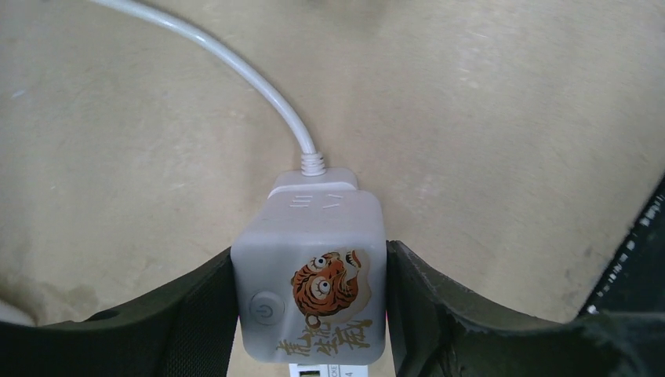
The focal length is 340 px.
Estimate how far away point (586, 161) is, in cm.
20.6
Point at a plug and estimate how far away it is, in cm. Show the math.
Position in the image: (308, 250)
Opposite edges: (234, 266), (385, 266)
Size in the image = 385 - 234 = 151 px
Physical size ~ 5.4 cm
Depth = focal length * physical size / size in the image = 340 * 5.4 / 151 = 12.2 cm
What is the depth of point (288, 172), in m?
0.200
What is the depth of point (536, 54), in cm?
18.7
